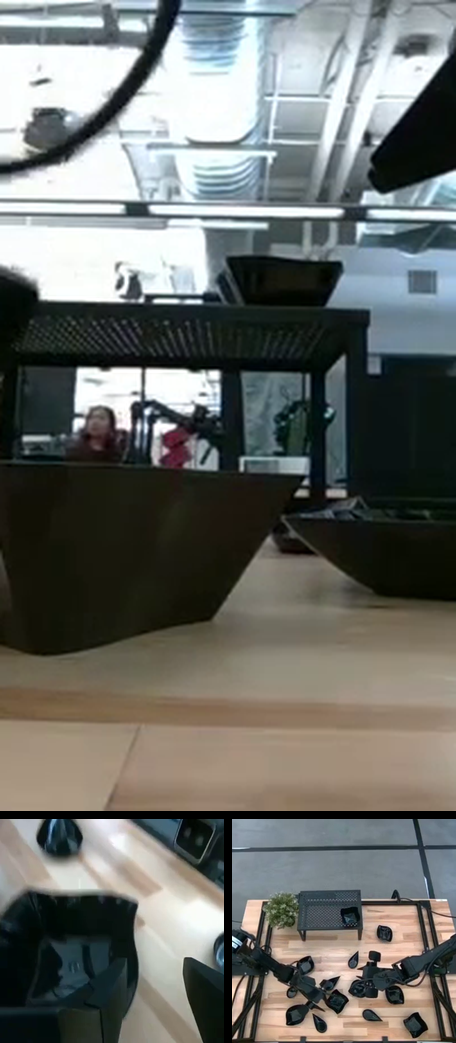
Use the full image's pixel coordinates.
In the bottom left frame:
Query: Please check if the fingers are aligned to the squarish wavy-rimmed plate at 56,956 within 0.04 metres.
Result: no
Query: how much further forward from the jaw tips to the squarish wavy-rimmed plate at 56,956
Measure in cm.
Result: around 3.7 centimetres
